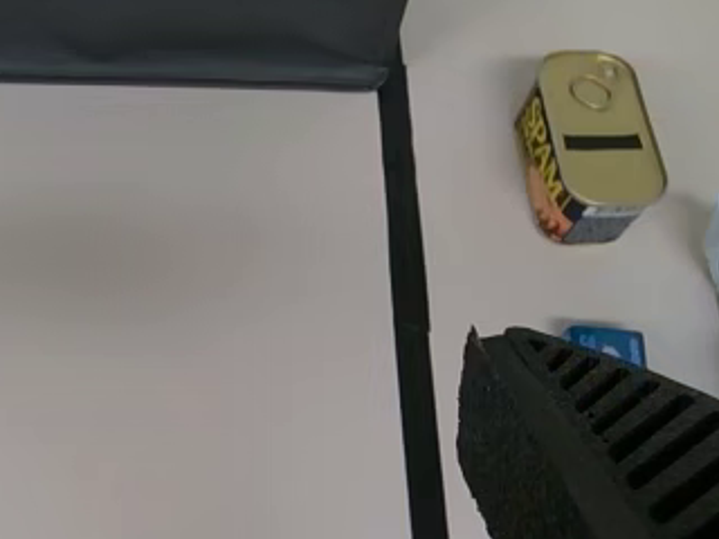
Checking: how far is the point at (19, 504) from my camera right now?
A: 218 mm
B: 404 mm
B: 404 mm

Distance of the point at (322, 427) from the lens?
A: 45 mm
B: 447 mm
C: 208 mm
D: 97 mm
B: 447 mm

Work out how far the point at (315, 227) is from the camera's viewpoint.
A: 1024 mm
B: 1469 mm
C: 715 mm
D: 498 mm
D: 498 mm

